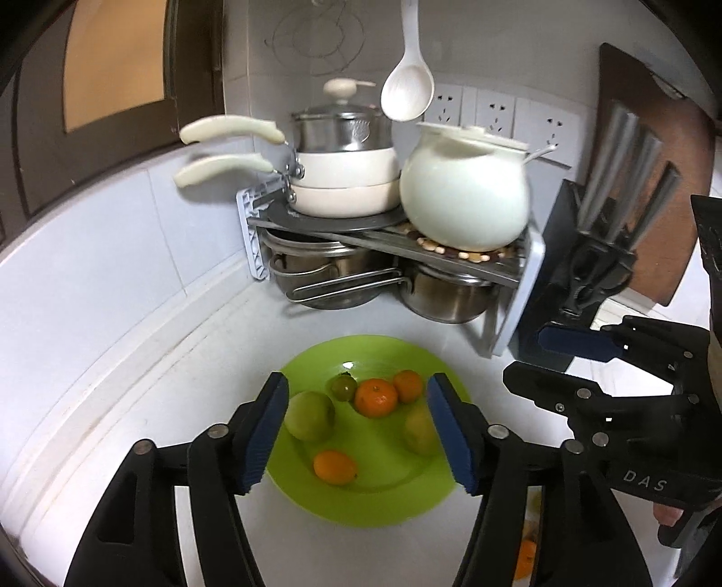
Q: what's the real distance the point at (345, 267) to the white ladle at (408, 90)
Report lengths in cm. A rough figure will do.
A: 25 centimeters
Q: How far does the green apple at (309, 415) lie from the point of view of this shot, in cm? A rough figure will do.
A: 23 centimeters or so.
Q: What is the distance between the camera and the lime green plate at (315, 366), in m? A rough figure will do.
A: It's about 0.31 meters away.
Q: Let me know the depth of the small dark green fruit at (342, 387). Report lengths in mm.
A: It's about 277 millimeters away.
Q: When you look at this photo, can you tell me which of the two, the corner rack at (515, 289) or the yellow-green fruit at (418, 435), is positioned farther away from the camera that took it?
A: the corner rack
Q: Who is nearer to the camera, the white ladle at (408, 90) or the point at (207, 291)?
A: The white ladle at (408, 90), I think.
